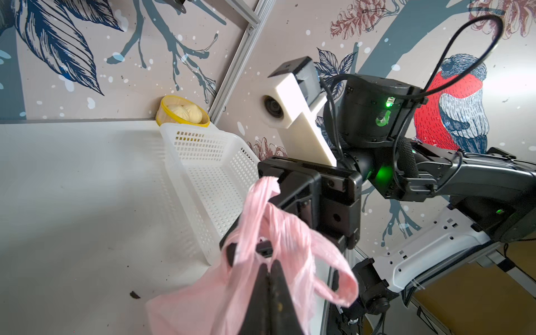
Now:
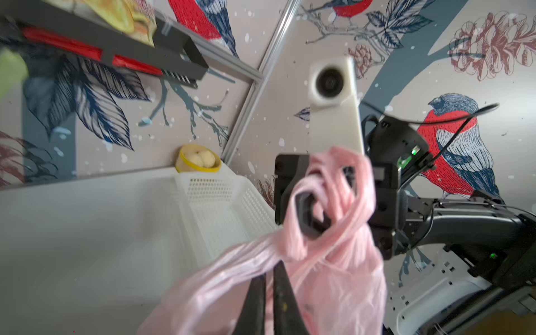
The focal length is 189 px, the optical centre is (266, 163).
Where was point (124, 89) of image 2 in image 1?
[84, 5]
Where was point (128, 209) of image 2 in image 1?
[102, 162]
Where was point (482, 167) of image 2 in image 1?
[478, 133]
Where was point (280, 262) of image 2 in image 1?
moved
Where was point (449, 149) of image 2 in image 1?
[449, 114]
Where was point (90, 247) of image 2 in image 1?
[55, 202]
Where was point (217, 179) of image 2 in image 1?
[207, 135]
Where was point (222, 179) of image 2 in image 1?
[212, 135]
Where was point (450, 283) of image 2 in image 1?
[452, 238]
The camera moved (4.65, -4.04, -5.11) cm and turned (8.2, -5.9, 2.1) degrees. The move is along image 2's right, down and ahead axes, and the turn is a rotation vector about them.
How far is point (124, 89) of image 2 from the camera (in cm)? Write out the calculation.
Match in image 1: (84, 5)
Lens distortion: small, but non-square pixels can throw off triangulation
Estimated depth ≈ 51.0 cm
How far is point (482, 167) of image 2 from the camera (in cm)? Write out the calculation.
Match in image 1: (478, 133)
Lens distortion: small
With the camera's turn undone = (478, 133) rotated by (-8.2, 5.9, -2.1) degrees = (523, 149)
Shift in x = 523 − 482 = 41 px
Pixels from centre = 523 − 266 = 257 px
Depth = (focal length × move right − pixels from centre × move ahead) ÷ shift = (189 × 4.65 − 257 × (-5.11)) ÷ 41 = (878.85 − (-1313.27)) ÷ 41 = 2192.12 ÷ 41 = 53.5 cm
